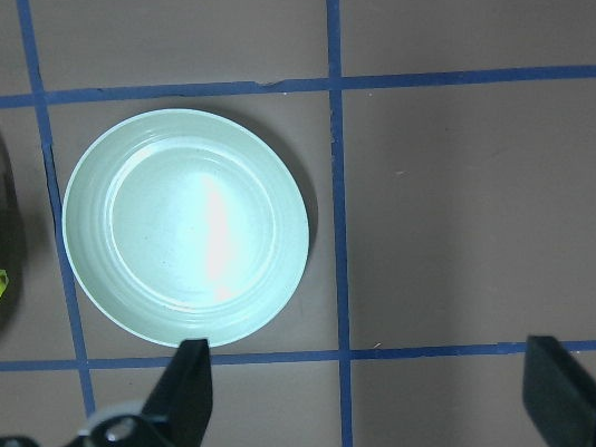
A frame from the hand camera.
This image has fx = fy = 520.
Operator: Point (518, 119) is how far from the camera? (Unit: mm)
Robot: 409
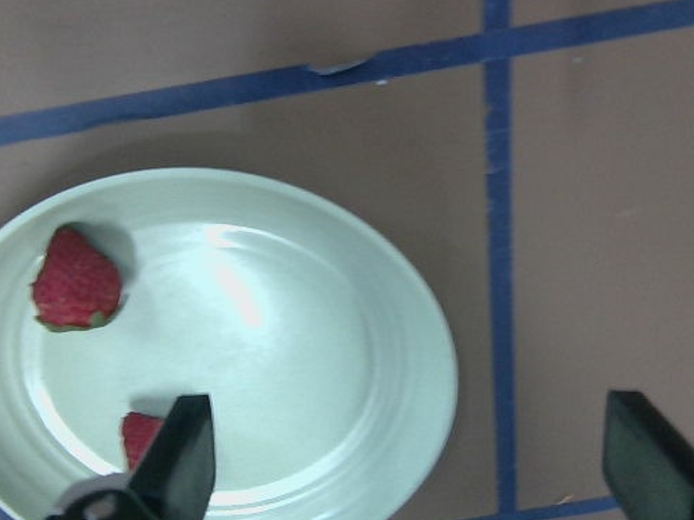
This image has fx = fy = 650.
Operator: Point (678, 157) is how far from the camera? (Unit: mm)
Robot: 241
